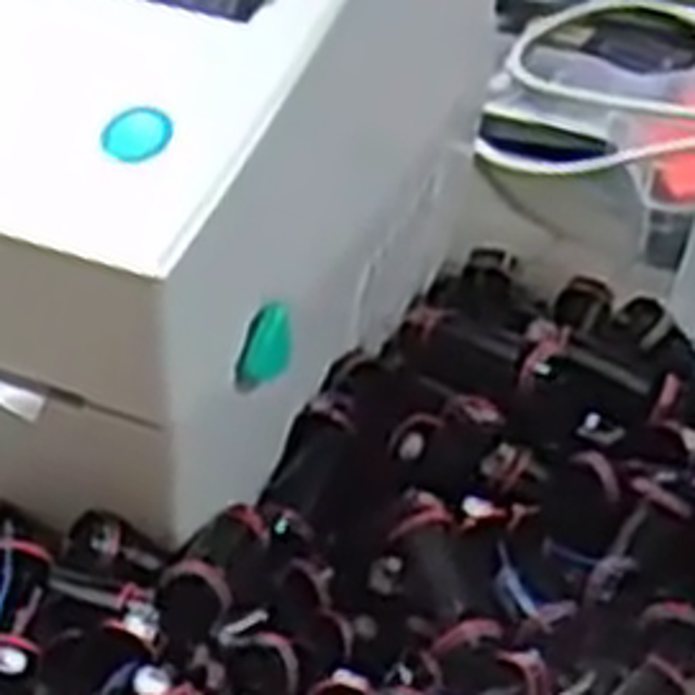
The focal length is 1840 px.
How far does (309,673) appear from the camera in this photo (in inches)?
17.47

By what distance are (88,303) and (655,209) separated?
0.26 metres

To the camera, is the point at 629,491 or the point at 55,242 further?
the point at 629,491

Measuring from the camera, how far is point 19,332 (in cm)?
45.9

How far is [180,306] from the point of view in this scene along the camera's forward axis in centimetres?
44.2

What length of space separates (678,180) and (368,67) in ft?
0.59

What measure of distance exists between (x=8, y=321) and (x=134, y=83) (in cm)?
6.9

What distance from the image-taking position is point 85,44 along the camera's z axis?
48.6cm

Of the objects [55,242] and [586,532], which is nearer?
[55,242]

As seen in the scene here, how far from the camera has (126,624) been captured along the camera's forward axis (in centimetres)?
44.3

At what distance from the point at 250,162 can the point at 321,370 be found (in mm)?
92

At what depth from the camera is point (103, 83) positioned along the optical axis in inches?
18.68

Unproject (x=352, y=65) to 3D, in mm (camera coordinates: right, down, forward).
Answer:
(1, -73, 492)

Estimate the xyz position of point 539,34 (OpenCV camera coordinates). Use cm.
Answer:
(7.5, -12.3, 76.4)

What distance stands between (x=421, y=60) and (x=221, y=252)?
0.375 ft

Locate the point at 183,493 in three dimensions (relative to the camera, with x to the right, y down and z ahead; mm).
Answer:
(-42, 38, 476)

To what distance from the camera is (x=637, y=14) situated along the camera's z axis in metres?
0.79

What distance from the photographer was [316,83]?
1.559 ft

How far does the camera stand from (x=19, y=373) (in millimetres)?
464
